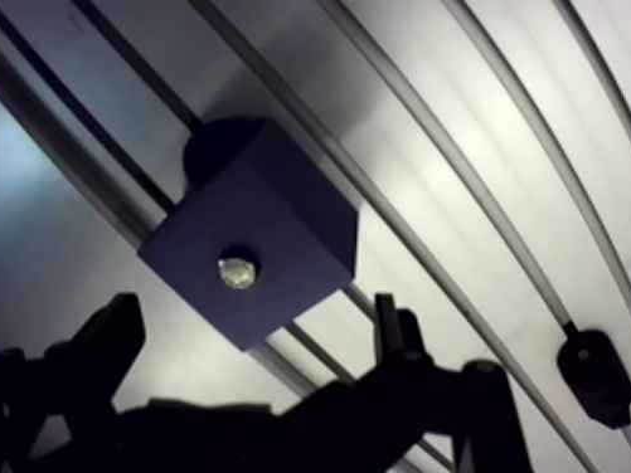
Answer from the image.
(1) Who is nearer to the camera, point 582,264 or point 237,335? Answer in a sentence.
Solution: Weighing point 582,264 against point 237,335 for camera distance, the nearer is point 237,335.
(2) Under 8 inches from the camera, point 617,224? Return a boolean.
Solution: false
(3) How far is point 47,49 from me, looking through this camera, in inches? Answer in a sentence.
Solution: Seen from the camera, point 47,49 lies at a depth of 9.6 inches.
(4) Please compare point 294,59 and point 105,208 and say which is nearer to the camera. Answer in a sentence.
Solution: Comparing how far point 294,59 and point 105,208 are from the camera, the nearer is point 294,59.
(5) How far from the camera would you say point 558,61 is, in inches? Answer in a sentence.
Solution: Point 558,61 is at a depth of 8.7 inches.
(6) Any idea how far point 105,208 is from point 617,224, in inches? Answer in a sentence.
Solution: As the crow flies, point 105,208 to point 617,224 is 12.6 inches.
